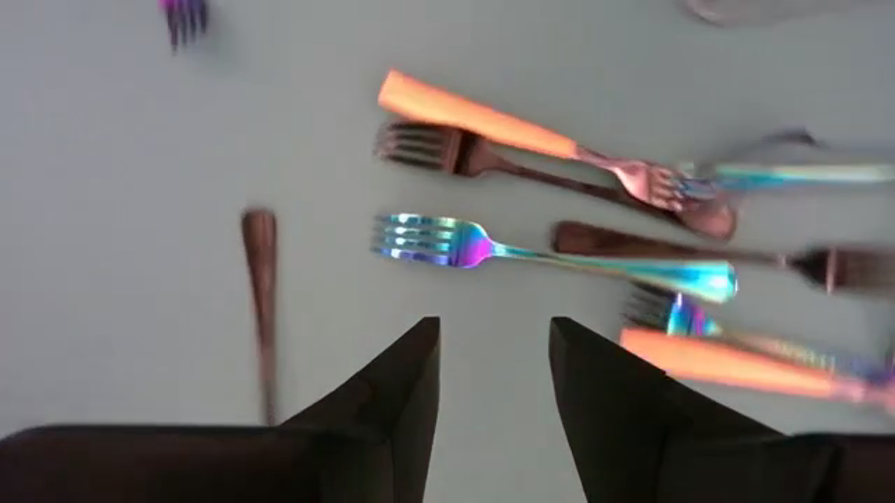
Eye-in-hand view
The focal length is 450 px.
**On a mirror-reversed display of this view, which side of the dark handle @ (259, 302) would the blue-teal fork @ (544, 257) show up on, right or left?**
left

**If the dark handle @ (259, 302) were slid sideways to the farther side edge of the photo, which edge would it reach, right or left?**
right

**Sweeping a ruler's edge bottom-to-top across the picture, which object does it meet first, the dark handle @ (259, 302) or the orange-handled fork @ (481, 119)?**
the dark handle

